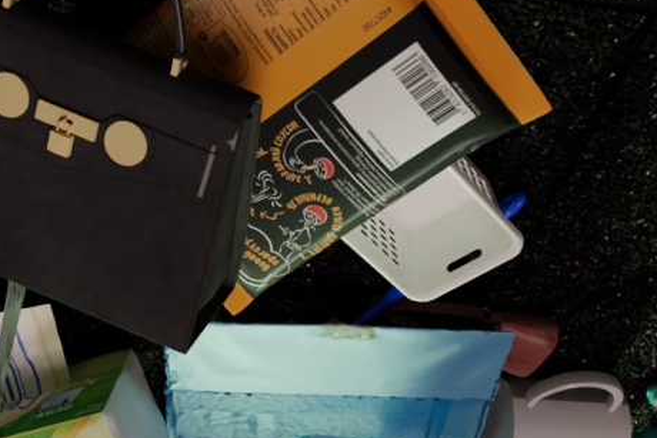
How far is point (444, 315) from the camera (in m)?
0.881
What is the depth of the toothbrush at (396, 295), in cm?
84.7
